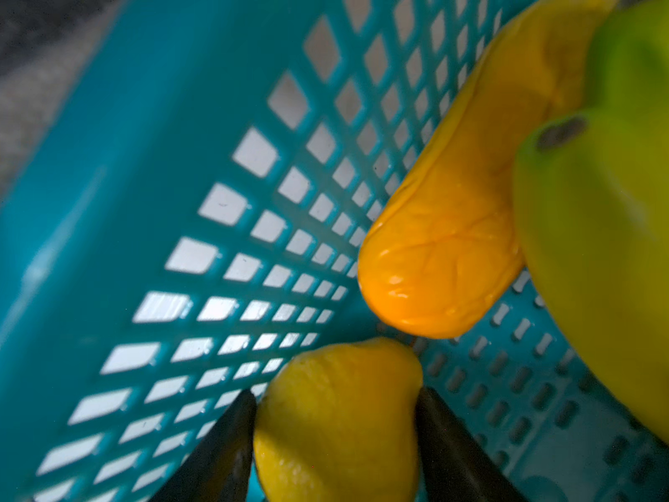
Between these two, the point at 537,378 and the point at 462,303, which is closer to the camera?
the point at 462,303

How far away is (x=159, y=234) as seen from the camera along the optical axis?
0.146ft

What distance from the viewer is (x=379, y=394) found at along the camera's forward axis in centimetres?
8.8

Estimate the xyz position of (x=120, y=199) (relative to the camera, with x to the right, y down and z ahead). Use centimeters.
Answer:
(-2.9, -0.7, 3.8)

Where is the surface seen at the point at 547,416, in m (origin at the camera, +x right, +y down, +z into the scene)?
(0.082, 0.060, 0.108)

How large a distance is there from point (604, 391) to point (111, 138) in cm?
15.9

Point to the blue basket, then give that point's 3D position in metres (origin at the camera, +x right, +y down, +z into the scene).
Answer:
(77,261), at (-0.034, 0.001, 0.038)

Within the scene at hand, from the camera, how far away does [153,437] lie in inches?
2.87

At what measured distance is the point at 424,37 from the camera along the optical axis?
0.232ft

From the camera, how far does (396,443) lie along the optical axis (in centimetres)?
8.3

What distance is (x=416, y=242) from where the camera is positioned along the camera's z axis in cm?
8.3

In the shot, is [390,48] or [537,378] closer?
[390,48]

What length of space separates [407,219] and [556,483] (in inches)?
4.37

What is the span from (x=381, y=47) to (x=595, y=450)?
0.15m

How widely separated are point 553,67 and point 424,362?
104 mm

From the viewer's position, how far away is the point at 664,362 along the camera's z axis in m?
0.06

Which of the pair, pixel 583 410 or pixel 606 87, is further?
pixel 583 410

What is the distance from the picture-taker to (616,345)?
0.06 m
